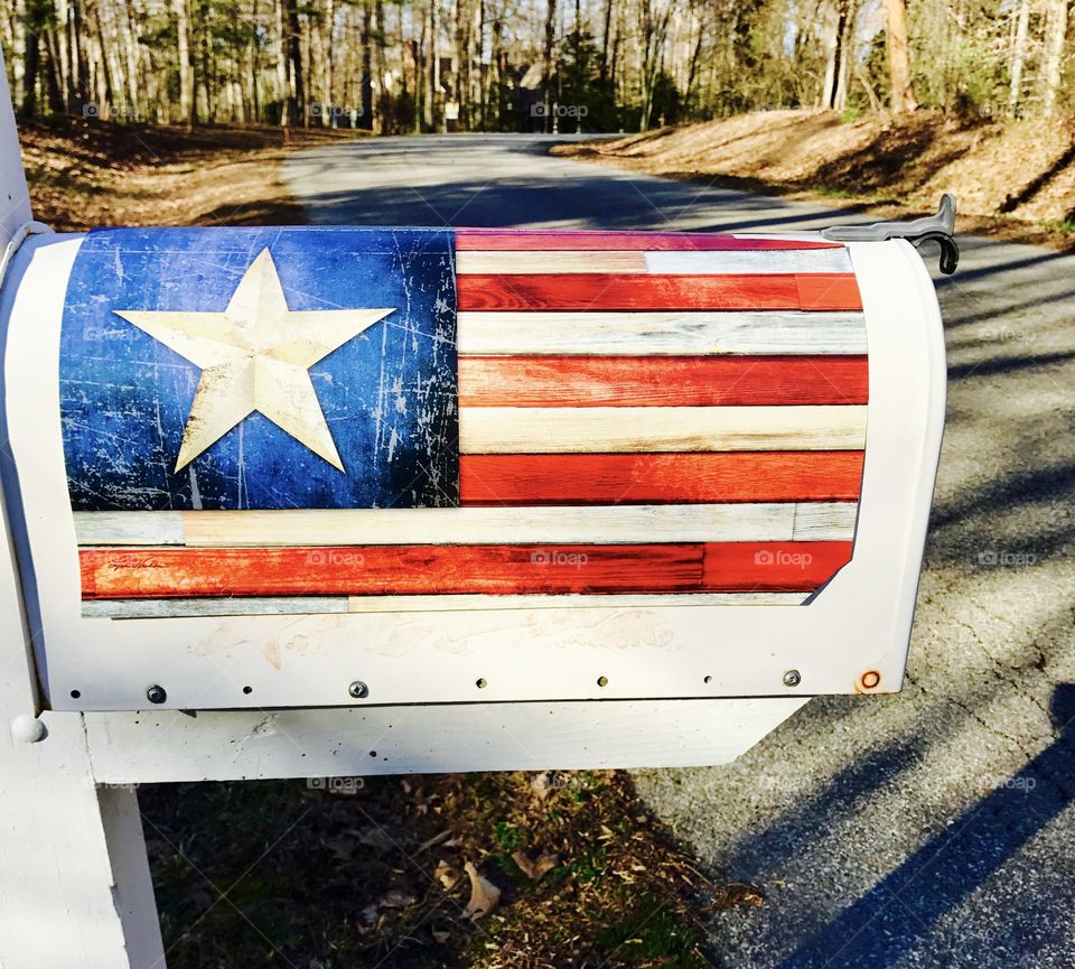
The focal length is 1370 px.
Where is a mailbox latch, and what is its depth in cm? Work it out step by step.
Location: (910, 232)
Edge pixels: (821, 231), (954, 233)
Size in the image = sqrt((954 - 821)^2 + (233 - 231)^2) = 133 px
Physical size ≈ 7.5 cm
Depth = focal length * physical size / size in the image = 1370 * 7.5 / 133 = 77.3 cm
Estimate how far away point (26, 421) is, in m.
0.664
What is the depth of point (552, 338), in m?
0.698
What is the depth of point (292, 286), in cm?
69.5
